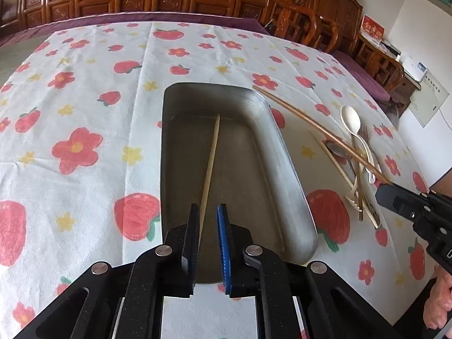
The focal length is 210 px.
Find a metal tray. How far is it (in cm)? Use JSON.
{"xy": [255, 179], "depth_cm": 23.7}
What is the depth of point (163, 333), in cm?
12.6
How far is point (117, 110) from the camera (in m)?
0.27
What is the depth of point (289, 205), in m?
0.19
